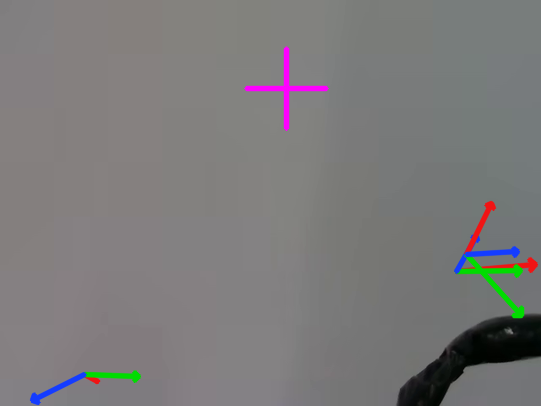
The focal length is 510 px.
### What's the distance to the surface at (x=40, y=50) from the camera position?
0.318 m

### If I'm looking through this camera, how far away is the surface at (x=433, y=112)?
0.396 m

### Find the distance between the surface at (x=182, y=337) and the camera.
0.350 m

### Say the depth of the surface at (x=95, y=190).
0.330 m

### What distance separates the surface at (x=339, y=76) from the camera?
0.374 m

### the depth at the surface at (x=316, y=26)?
0.360 m

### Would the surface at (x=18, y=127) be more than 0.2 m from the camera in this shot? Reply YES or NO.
YES

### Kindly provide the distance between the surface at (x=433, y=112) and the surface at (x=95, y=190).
0.253 m

